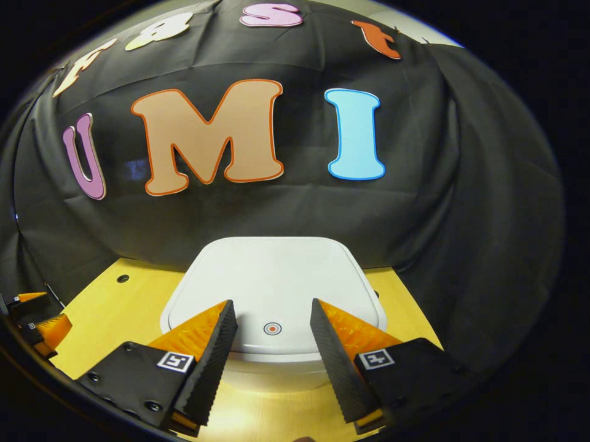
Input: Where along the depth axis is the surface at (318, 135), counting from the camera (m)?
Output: 0.427
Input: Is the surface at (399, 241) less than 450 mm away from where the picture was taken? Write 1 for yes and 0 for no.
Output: 0
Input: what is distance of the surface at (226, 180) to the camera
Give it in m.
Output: 0.425
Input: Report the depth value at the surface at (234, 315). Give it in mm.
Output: 136
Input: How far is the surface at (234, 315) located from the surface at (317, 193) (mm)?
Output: 396
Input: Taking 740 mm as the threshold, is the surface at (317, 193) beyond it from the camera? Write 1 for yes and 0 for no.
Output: 0
